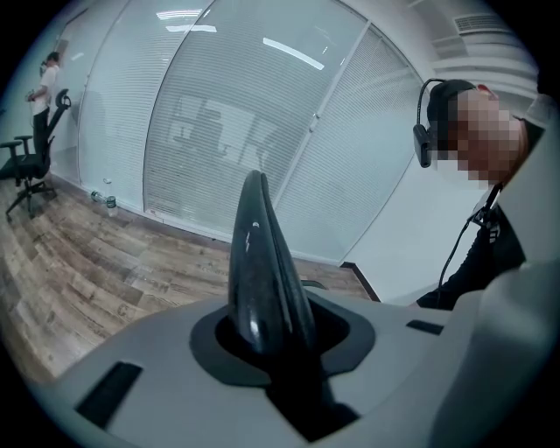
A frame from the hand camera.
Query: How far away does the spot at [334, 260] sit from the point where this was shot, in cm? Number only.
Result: 154.9
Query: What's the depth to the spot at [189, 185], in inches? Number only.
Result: 35.2
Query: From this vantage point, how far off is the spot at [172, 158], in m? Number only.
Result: 0.762
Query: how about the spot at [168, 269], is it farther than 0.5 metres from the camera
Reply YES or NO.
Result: YES
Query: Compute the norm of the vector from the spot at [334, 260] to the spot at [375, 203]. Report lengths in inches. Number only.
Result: 32.2
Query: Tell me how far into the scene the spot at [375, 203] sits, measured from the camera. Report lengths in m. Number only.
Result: 1.183
